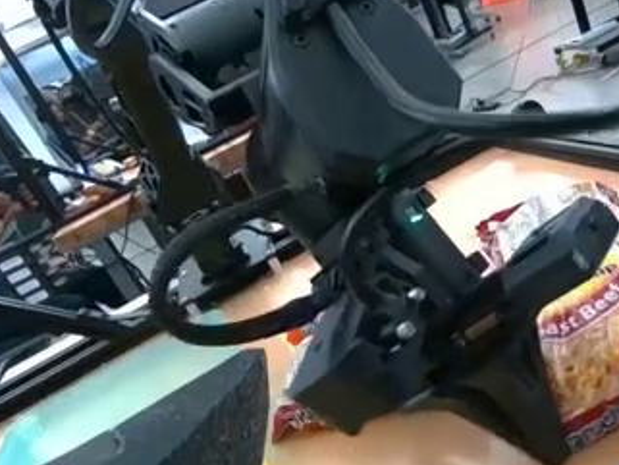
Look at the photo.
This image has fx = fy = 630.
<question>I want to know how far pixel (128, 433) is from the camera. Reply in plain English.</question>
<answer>Estimated at 7.5 centimeters.</answer>
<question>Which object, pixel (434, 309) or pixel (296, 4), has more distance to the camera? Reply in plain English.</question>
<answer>It's pixel (434, 309).</answer>
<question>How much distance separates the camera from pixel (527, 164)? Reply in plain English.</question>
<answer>It's 67.6 centimeters away.</answer>
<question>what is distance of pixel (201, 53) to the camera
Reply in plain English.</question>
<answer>It's 28.9 centimeters away.</answer>
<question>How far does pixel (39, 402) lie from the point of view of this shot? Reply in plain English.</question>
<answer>The depth is 72.9 centimeters.</answer>
